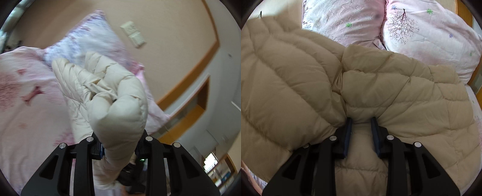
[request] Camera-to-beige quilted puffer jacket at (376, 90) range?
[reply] 9.9 cm.
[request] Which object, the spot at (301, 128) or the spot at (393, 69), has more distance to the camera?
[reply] The spot at (393, 69).
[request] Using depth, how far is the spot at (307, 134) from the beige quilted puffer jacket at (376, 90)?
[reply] 8.1 cm.
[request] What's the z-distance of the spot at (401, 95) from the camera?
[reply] 10.2 cm.
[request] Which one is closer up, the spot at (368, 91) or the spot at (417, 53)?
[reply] The spot at (368, 91).
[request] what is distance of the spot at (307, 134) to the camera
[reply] 6.6 cm.
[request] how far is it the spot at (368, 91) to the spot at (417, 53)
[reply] 33.1 cm.
